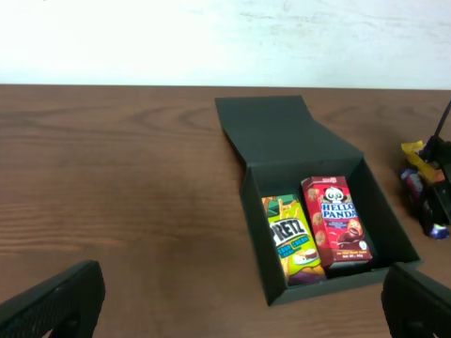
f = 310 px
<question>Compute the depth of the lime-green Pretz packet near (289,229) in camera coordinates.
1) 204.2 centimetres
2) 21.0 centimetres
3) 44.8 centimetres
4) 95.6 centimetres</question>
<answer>3) 44.8 centimetres</answer>
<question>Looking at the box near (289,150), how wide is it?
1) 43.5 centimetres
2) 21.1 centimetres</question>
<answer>2) 21.1 centimetres</answer>
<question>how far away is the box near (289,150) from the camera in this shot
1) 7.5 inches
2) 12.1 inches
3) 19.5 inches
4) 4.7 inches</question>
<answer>3) 19.5 inches</answer>
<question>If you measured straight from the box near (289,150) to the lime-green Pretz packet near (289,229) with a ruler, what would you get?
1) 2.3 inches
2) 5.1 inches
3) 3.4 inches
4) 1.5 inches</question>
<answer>2) 5.1 inches</answer>
